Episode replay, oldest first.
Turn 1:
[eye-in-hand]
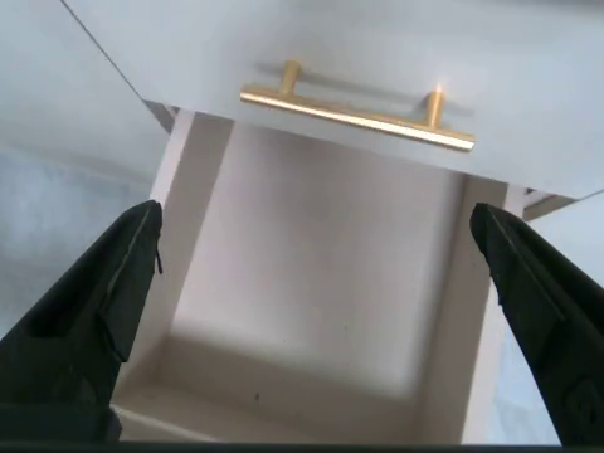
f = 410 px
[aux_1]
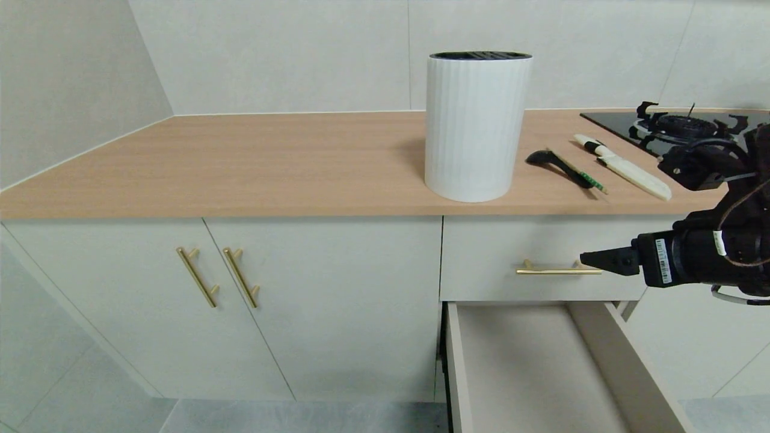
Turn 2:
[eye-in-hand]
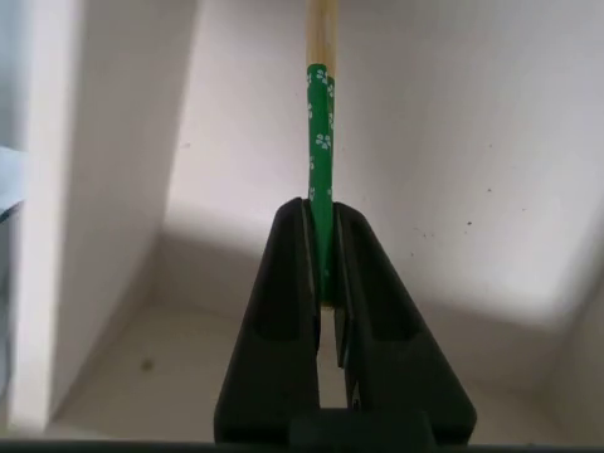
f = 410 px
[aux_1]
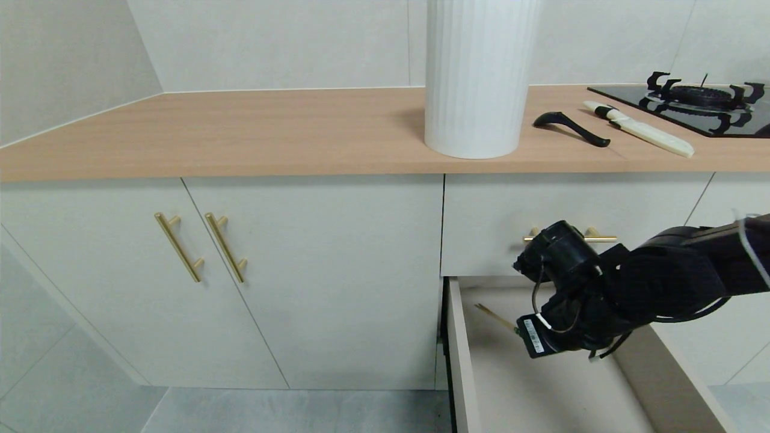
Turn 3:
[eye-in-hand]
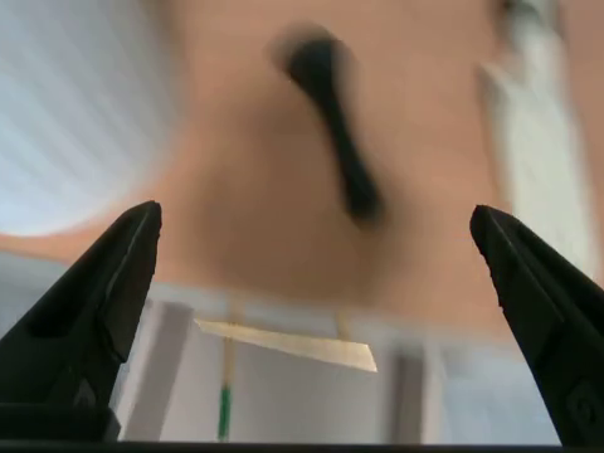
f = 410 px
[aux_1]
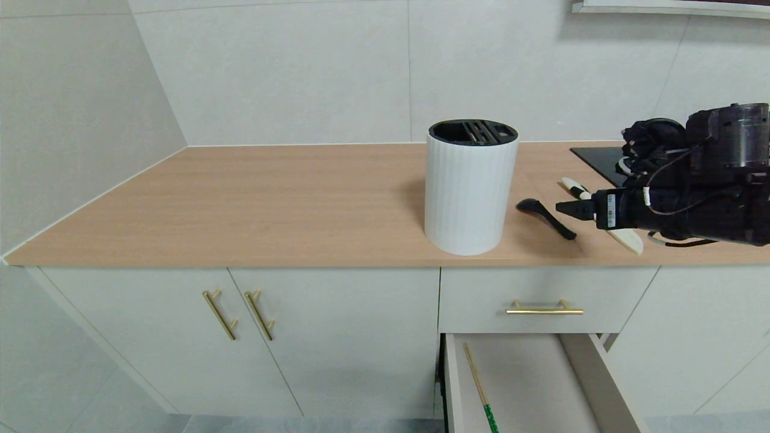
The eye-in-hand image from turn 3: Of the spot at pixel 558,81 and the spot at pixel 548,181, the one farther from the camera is the spot at pixel 558,81.
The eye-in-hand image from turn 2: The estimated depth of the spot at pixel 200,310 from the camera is 31.9 cm.
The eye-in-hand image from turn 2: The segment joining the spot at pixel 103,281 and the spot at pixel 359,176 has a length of 16.9 cm.
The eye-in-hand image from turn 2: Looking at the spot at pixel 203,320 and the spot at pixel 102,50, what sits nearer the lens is the spot at pixel 102,50.
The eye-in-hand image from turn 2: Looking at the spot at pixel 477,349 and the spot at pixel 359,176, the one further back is the spot at pixel 477,349.
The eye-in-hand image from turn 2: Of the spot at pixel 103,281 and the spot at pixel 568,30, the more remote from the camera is the spot at pixel 568,30.
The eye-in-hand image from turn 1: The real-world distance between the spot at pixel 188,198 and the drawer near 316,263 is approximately 17.6 cm.
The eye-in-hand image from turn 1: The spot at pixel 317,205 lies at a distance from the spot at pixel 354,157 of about 7.8 cm.
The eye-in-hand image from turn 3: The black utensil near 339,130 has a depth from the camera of 25.8 cm.
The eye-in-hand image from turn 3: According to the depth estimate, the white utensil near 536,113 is 28.1 cm from the camera.
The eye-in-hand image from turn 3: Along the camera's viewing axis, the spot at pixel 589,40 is 32.8 cm out.
